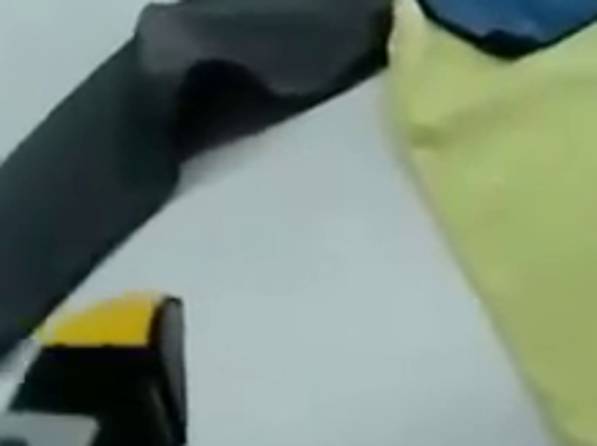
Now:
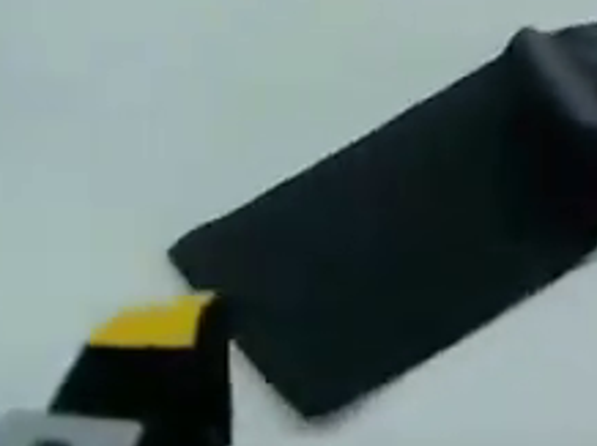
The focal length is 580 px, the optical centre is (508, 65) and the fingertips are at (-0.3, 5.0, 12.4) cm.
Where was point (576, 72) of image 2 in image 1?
[185, 29]
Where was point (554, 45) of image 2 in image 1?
[171, 12]
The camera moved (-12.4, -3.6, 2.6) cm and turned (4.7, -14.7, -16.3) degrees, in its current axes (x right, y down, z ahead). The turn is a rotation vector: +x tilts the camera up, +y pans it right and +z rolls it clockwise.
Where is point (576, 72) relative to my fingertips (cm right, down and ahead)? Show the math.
Match in image 1: (185, 29)
Lens distortion: too large to triangulate
Depth ≈ 28.9 cm
Right of the camera = (x - centre x) · depth / focal length = (576 - 508) · 28.9 / 580 = 3.4 cm
Down from the camera = (y - centre y) · depth / focal length = (72 - 65) · 28.9 / 580 = 0.3 cm
Offset = (right, down, depth) - fingertips = (3.4, 0.3, 28.9) - (-0.3, 5.0, 12.4) = (3.7, -4.7, 16.5) cm
Would the fingertips close on that exact spot? no
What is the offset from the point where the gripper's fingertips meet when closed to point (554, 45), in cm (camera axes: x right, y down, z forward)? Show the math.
Match in image 1: (171, 12)
Lens distortion: too large to triangulate
Depth ≈ 30.7 cm
Right of the camera = (x - centre x) · depth / focal length = (554 - 508) · 30.7 / 580 = 2.4 cm
Down from the camera = (y - centre y) · depth / focal length = (45 - 65) · 30.7 / 580 = -1.1 cm
Offset = (right, down, depth) - fingertips = (2.4, -1.1, 30.7) - (-0.3, 5.0, 12.4) = (2.7, -6.1, 18.3) cm
Would the fingertips close on that exact spot? no
